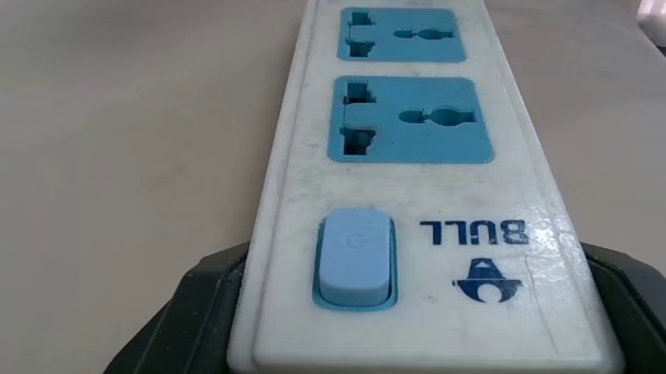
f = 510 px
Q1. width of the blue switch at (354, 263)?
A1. Around 0.011 m, I'd say.

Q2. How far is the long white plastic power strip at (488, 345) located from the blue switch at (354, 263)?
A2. That's roughly 0.023 m.

